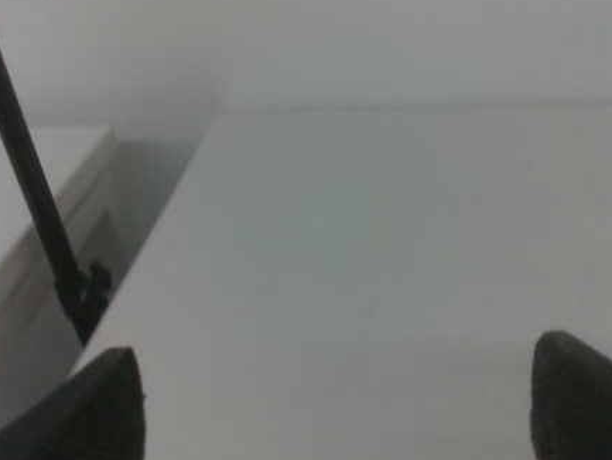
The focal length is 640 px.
Operator: Taking 70 cm as the threshold, is the point at [269, 224] beyond it from the camera? Answer yes or no.
Robot: no
Operator: Quick one: depth of the thin black rod at pixel [13, 152], in centimeters?
Robot: about 46.4 cm
Operator: What depth does the camera see the point at [348, 101] at, in centimeters?
Robot: about 64.6 cm
Operator: Nearer to camera: the point at [6, 320], or the point at [404, 23]?
Robot: the point at [6, 320]
